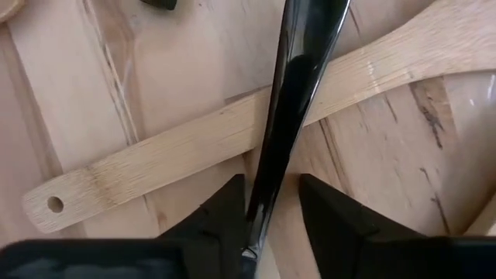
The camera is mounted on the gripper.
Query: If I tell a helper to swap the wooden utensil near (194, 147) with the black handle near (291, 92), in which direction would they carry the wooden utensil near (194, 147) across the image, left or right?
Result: Right
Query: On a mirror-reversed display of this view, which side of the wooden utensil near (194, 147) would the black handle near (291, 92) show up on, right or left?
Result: Left
